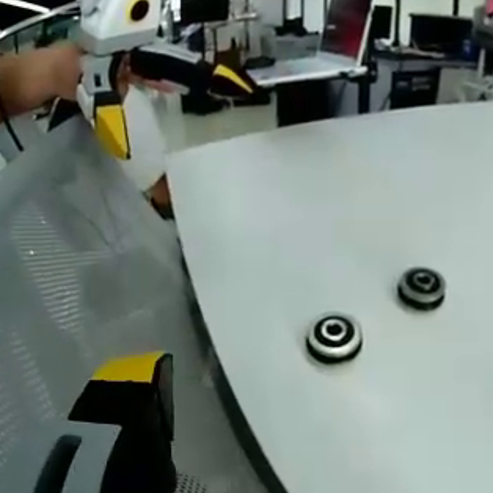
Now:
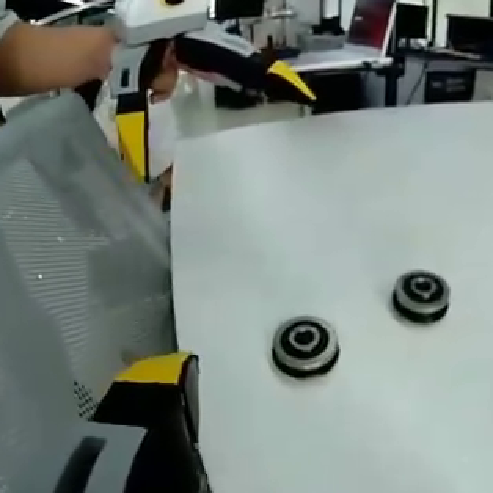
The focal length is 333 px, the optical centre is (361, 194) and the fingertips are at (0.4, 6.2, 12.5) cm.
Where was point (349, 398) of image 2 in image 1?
[375, 383]
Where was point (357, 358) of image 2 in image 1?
[377, 346]
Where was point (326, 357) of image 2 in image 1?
[353, 346]
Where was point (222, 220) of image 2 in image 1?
[229, 228]
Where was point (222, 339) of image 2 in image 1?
[253, 334]
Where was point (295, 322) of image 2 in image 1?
[324, 317]
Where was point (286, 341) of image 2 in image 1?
[319, 333]
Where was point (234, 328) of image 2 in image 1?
[263, 324]
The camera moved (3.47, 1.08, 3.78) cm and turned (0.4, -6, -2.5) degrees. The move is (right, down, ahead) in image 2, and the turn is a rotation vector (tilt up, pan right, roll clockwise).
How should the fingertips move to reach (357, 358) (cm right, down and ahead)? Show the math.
Match in image 1: (377, 346)
Lens distortion: large, but it mostly cancels out here
Without the rotation = (377, 346) rotated by (-0.4, 6, 2.5) degrees = (406, 352)
Disparity in x = 406 - 357 = 49 px
Pixels from centre = 406 - 361 = 45 px
Depth = (focal length · move right - pixels from centre · move ahead) / disparity = (333 · 3.47 - 45 · 3.78) / 49 = (1155.51 - 170.1) / 49 = 985.41 / 49 = 20.1 cm
Right of the camera ≈ -0.3 cm
Down from the camera ≈ 10.8 cm
Offset = (right, down, depth) - fingertips = (-0.3, 10.8, 20.1) - (0.4, 6.2, 12.5) = (-0.7, 4.6, 7.6) cm
Would closing now pinch that exact spot? no
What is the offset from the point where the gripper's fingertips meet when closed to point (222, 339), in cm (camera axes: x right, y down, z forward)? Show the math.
Match in image 1: (253, 334)
Lens distortion: too large to triangulate
Depth ≈ 20.6 cm
Right of the camera ≈ -9.9 cm
Down from the camera ≈ 10.4 cm
Offset = (right, down, depth) - fingertips = (-9.9, 10.4, 20.6) - (0.4, 6.2, 12.5) = (-10.3, 4.2, 8.1) cm
Would closing now pinch that exact spot? no
